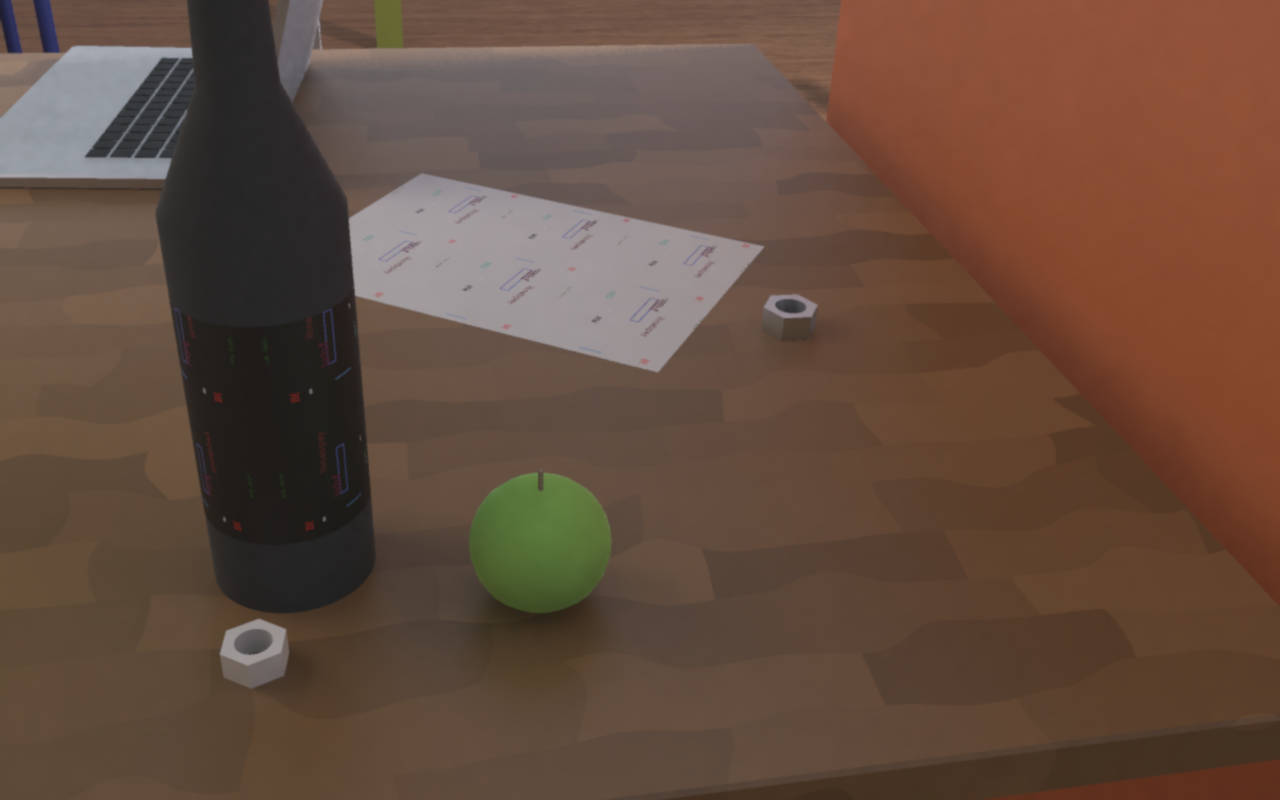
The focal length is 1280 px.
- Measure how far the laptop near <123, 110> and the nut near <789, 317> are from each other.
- Looks like 0.646 meters.
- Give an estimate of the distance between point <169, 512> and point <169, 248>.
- About 0.194 meters apart.
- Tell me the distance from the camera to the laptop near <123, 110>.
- Maybe 1.111 meters.
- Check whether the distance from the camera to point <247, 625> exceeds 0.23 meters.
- Yep
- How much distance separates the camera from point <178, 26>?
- Looks like 3.605 meters.
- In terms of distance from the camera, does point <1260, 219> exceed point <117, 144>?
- Nope
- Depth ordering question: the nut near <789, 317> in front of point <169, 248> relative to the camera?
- Nope
